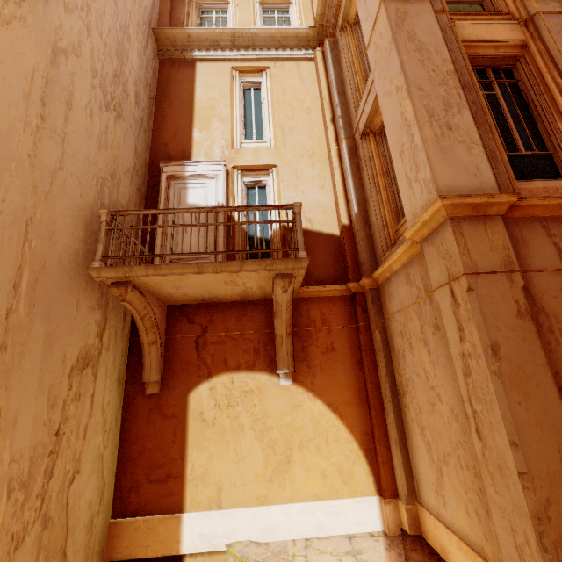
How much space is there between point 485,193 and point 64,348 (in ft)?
20.4

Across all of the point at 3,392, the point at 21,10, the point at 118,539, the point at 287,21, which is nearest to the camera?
the point at 3,392

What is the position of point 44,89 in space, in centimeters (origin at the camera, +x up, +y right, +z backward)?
(298, -367, -436)

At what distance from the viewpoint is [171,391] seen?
228 inches

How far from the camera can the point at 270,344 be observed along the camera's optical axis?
6.15 metres

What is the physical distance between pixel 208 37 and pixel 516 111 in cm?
876

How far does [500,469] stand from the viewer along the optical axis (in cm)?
279

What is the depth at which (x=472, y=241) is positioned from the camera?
130 inches

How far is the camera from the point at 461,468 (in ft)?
12.2

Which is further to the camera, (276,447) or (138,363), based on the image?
(138,363)

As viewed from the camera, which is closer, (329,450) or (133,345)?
(329,450)

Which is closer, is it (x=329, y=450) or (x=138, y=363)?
(x=329, y=450)

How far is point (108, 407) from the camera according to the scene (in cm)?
525

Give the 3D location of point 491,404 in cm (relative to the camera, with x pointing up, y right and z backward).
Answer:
(-126, 215, -288)

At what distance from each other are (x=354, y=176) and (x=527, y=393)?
564cm

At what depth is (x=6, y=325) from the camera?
351cm

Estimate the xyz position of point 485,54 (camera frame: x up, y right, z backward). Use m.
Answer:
(4.04, 3.63, -5.00)

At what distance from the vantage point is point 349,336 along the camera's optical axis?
6266 millimetres

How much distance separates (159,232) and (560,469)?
7437mm

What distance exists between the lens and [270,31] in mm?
8688

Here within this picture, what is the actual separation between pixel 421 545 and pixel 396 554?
1.35 ft

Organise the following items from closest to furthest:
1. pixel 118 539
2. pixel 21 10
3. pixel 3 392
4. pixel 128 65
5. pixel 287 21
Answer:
pixel 3 392 < pixel 21 10 < pixel 118 539 < pixel 128 65 < pixel 287 21

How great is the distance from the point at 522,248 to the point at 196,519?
265 inches
